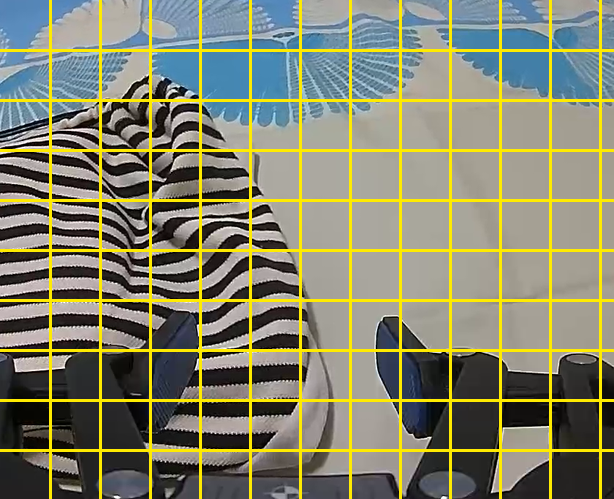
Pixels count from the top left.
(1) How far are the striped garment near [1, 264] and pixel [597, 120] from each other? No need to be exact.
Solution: 471 mm
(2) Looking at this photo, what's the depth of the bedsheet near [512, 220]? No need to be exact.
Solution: 353 mm
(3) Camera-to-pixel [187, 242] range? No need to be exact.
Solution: 304 mm
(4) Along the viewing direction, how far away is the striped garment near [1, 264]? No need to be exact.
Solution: 271 mm
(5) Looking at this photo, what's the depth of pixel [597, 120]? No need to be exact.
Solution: 428 mm
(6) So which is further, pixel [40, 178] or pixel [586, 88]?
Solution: pixel [586, 88]
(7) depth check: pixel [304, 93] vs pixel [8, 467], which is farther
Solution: pixel [304, 93]
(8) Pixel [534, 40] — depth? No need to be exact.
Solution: 518 mm
